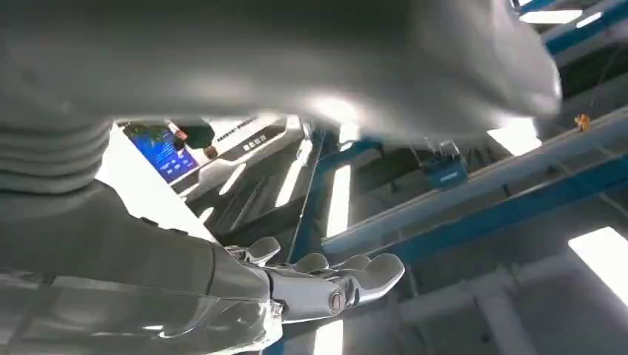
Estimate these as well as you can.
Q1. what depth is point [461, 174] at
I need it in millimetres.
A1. 2059 mm

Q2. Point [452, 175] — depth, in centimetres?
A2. 206.4 cm

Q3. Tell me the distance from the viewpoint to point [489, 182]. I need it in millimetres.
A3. 2169 mm

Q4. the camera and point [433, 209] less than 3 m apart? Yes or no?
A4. yes

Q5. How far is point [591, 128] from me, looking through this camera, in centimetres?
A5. 185.8 cm

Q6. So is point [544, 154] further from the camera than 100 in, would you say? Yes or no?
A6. no

